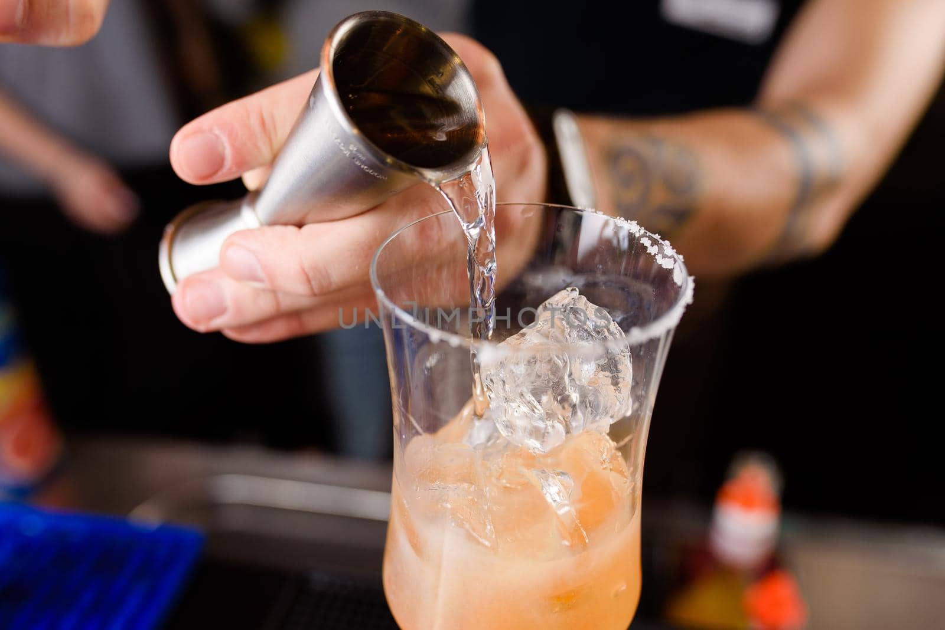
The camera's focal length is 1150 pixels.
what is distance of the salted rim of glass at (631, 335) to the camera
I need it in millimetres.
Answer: 273 millimetres
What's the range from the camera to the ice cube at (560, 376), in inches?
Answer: 11.2 inches
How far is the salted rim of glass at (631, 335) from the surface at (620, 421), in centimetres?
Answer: 3.7 centimetres
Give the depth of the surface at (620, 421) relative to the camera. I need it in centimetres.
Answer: 30.2 centimetres
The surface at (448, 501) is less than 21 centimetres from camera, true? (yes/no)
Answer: no
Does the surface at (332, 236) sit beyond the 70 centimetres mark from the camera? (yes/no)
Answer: no
